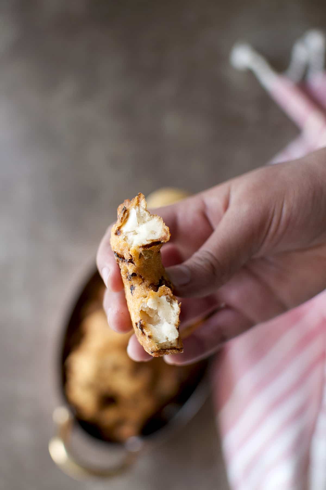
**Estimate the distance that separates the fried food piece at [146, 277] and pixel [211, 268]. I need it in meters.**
0.061 metres

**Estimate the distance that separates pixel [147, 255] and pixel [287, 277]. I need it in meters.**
0.183 metres

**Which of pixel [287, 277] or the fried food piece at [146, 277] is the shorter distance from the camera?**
the fried food piece at [146, 277]

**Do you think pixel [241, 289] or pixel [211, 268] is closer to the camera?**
pixel [211, 268]

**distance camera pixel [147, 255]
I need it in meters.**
0.324 metres

